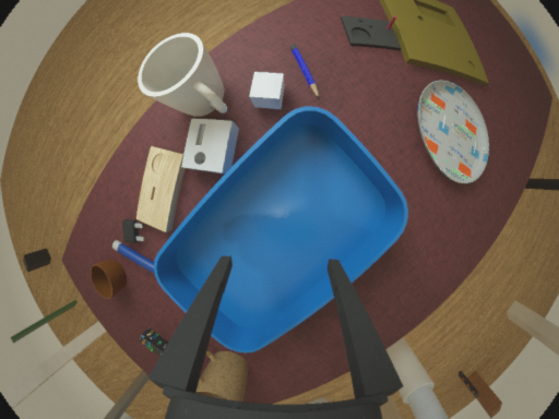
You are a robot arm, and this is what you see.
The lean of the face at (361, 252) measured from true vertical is 1 degree.
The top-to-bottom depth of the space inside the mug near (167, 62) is 98 millimetres.
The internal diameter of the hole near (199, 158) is 16 millimetres.
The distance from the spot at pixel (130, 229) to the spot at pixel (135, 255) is 45 millimetres.
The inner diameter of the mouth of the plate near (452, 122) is 170 millimetres.
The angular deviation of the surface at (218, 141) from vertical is 90 degrees.
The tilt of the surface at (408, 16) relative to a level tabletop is 0 degrees.
